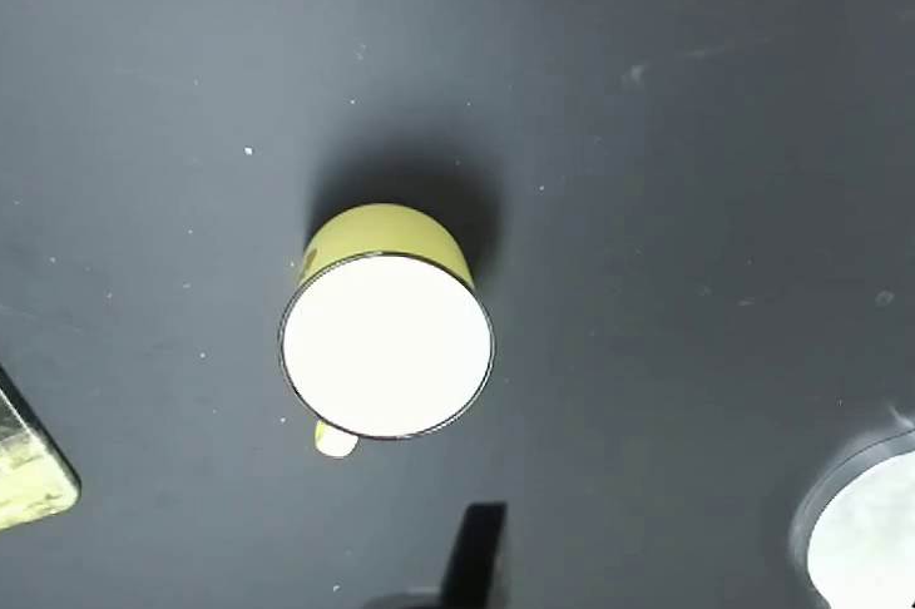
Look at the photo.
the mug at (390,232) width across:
3.6 inches
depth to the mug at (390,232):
16.7 inches
